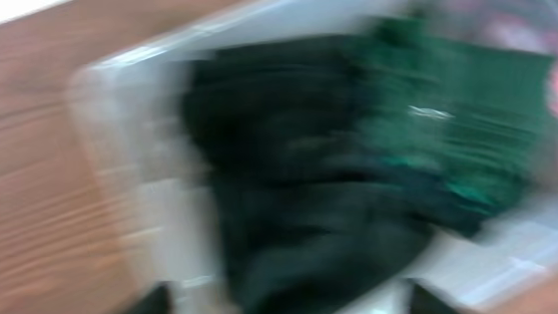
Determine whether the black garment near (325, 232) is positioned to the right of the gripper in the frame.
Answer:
Yes.
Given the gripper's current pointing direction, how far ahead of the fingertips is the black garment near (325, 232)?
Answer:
17.4 centimeters.
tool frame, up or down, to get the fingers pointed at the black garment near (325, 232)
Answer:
Down.
